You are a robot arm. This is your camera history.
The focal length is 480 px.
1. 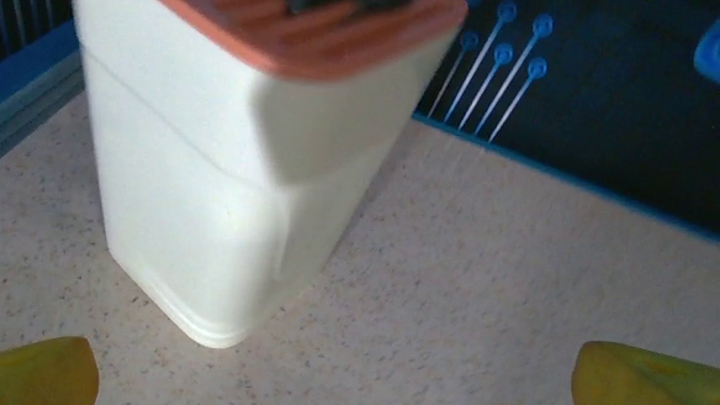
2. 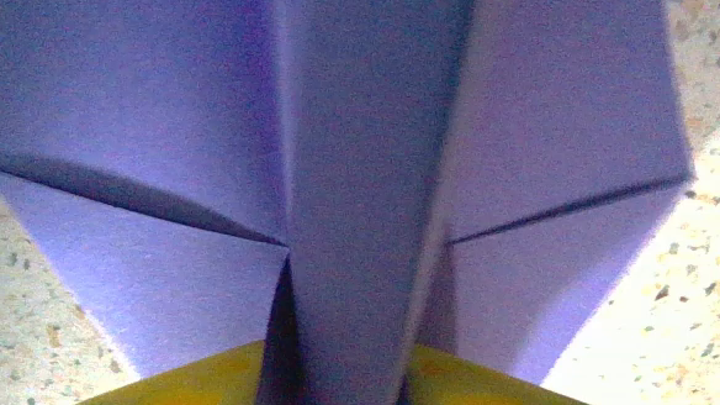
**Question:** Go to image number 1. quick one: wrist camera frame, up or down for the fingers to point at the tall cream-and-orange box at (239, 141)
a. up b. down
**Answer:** a

